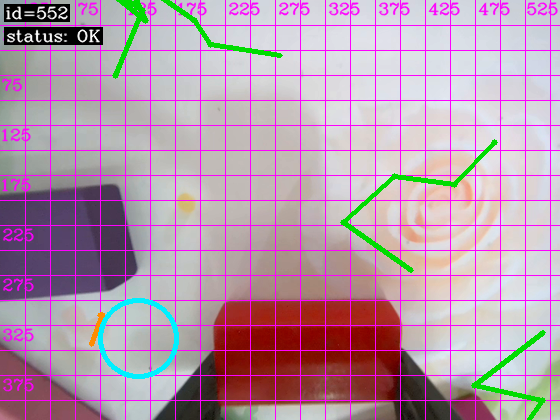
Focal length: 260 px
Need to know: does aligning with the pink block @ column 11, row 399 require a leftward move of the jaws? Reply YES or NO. YES
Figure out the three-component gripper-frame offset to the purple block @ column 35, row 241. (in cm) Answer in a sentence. Relative to the jaws and in their own frame, the purple block @ column 35, row 241 is 8.0 centimetres to the left, 4.9 centimetres up and 0.2 centimetres forward.
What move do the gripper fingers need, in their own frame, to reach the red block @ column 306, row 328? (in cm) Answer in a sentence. Expressed in the hand's own frame, the displacement to the red block @ column 306, row 328 is 0.1 centimetres to the left, 2.3 centimetres up and 0.4 centimetres back.
